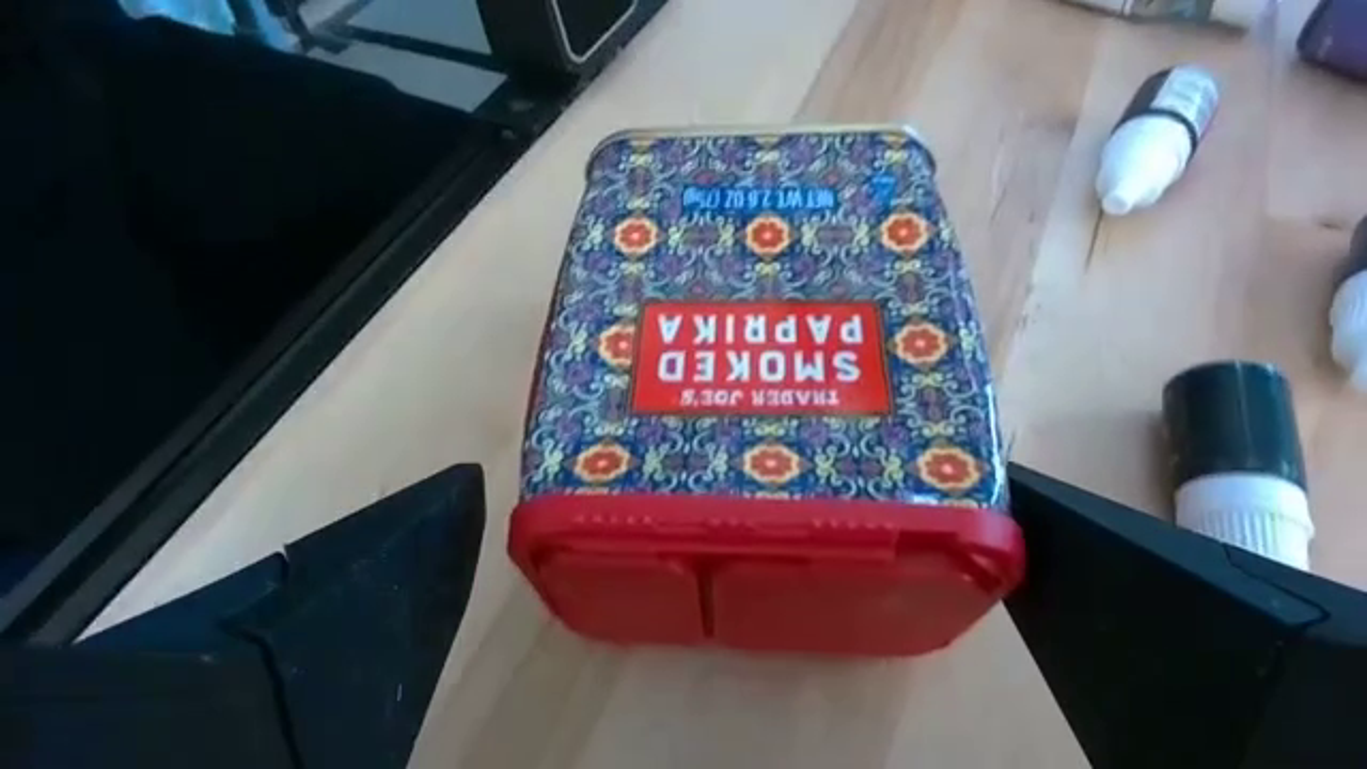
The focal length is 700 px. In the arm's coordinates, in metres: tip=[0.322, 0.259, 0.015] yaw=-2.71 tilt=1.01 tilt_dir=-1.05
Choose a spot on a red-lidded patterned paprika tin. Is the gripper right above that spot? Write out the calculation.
Red-lidded patterned paprika tin: pixel (763, 385)
Where the gripper would land: (747, 499)
Gap right in the image ≈ 0.003 m
Gap up in the image ≈ 0.007 m
Image right, in the arm's axes = (cos(yaw), sin(yaw)) = (cos(-2.71), sin(-2.71)) = (-0.908, -0.418)
Image up, in the arm's axes = (-sin(yaw), cos(yaw)) = (0.418, -0.908)
Move = gap right × image right + gap up × image up = 0.003 × (-0.908, -0.418) + 0.007 × (0.418, -0.908) = (0.000, -0.008) m
Target = tip + move = (0.322, 0.259) + (0.000, -0.008) = (0.322, 0.251) m
Distance to move = √(0.000² + (-0.008)²) = 0.008 m
Lined up (within 0.02 m)? 0.008 < 0.02, so yes
